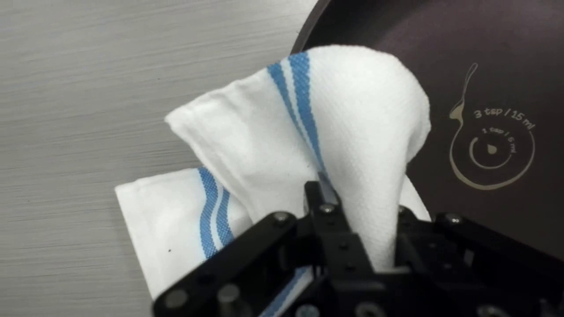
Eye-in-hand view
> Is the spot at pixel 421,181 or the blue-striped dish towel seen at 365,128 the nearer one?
the blue-striped dish towel seen at 365,128
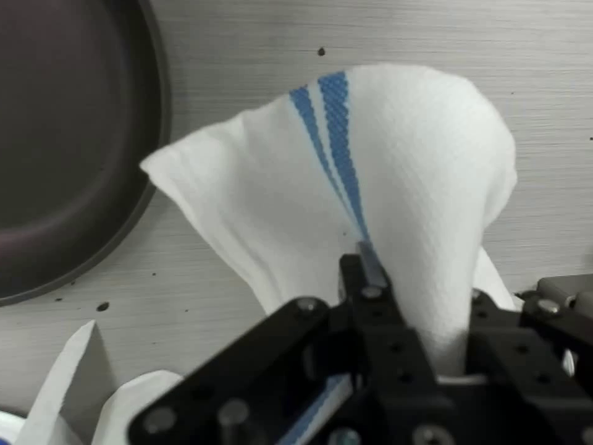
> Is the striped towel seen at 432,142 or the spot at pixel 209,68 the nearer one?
the striped towel seen at 432,142
